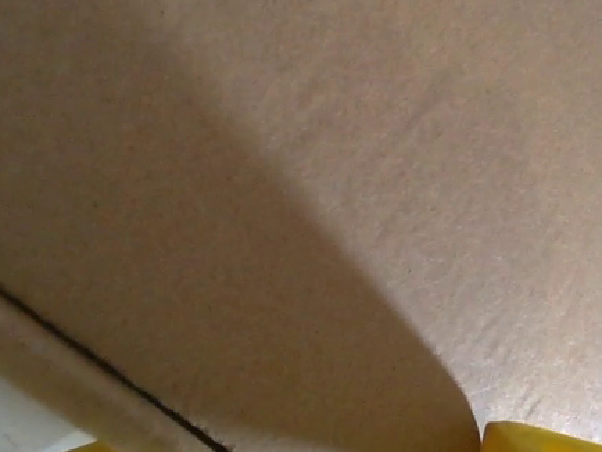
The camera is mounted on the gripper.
Less than 15cm from the camera: is that where the spot at (283, 451) is?
Yes.
As seen in the photo, which lies farther from the camera: the spot at (303, 135) or the spot at (541, 416)?
spot at (541, 416)
What's the camera's distance to the spot at (147, 172) in centimeters? No need to be exact. Number only.
6
i need the depth for the spot at (534, 25)
Answer in centimeters. No need to be exact. Number only.
9
What's the z-distance of the spot at (228, 187) from the camera in centimeters? No need to be exact. Number only.
7
